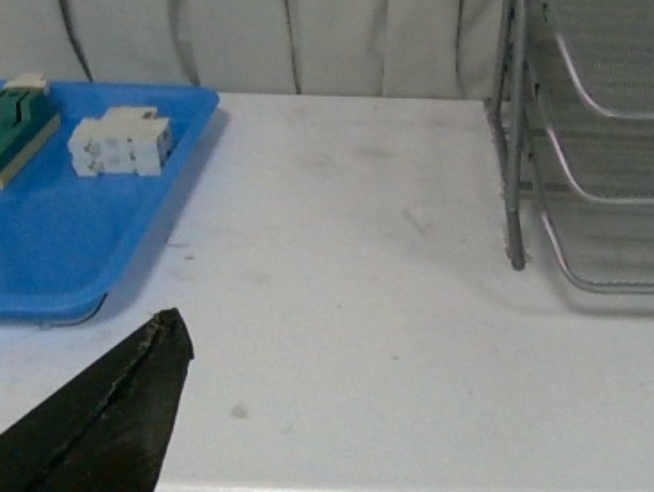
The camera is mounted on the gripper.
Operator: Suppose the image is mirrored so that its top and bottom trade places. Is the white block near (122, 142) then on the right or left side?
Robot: left
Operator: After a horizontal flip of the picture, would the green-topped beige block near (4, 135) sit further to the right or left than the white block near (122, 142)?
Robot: right
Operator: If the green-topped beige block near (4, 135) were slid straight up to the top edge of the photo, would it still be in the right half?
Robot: no
